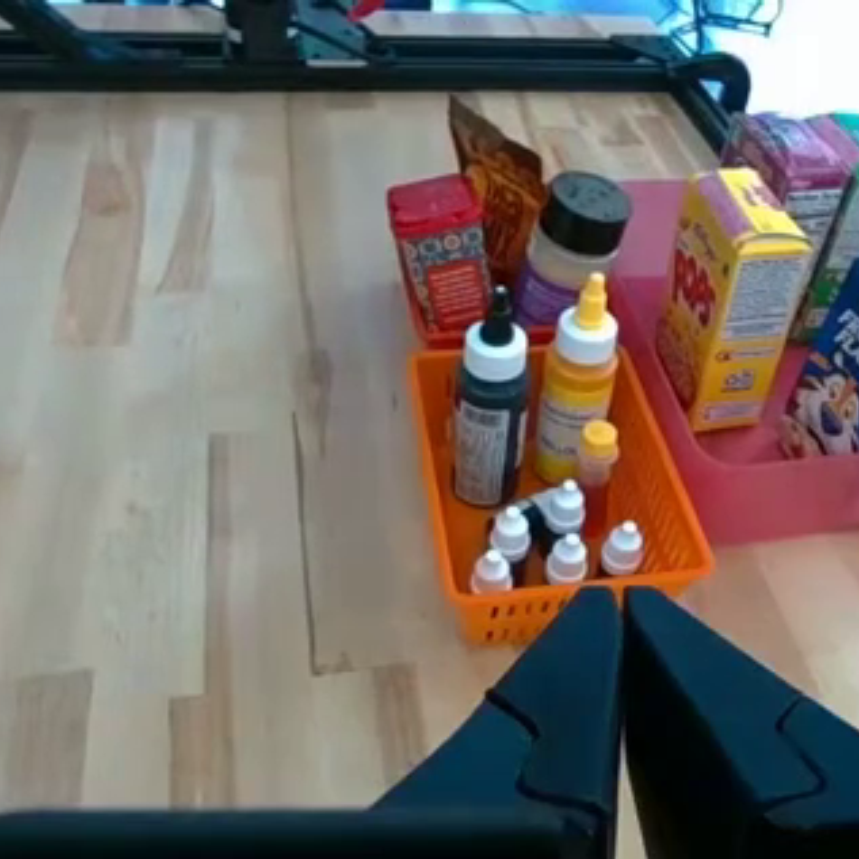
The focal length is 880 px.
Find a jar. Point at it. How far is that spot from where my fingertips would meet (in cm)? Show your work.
Where the fingertips would meet: at (636, 634), depth ≈ 10.9 cm
Jar: at (586, 215), depth ≈ 43.4 cm
Ahead = object depth − fingertip depth = 43.4 − 10.9 = 32.5 cm
Right of the fingertips ≈ 0.7 cm
Down from the fingertips ≈ -15.2 cm
Total distance = √(ahead² + right² + down²) = √(32.5² + 0.7² + (-15.2)²) = 35.9 cm
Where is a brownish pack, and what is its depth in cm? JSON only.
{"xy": [494, 161], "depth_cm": 48.6}
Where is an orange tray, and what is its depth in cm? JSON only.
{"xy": [508, 619], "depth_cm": 37.2}
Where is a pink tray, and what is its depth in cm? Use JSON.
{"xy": [765, 497], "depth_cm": 42.2}
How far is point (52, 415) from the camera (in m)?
0.460
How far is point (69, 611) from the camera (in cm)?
38.4
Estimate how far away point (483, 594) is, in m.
0.357
